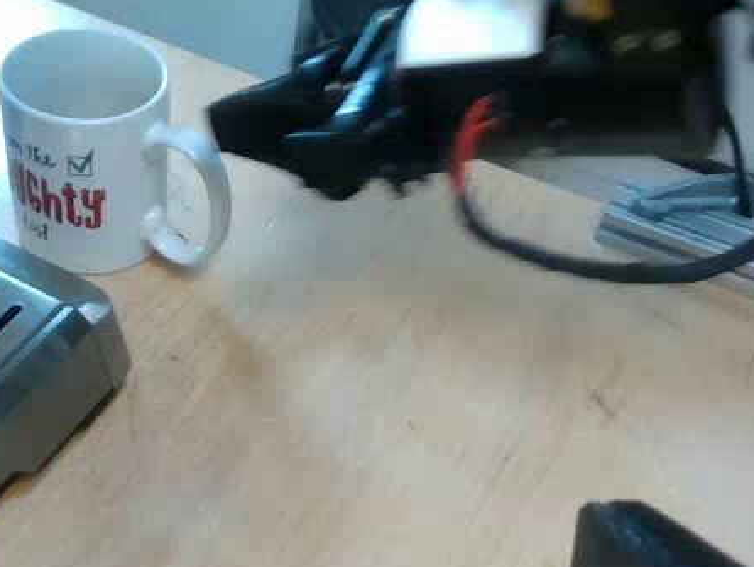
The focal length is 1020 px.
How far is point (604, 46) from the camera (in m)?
0.337
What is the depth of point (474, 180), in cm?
60.1
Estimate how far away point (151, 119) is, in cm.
47.0
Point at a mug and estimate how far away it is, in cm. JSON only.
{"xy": [83, 93], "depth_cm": 52.4}
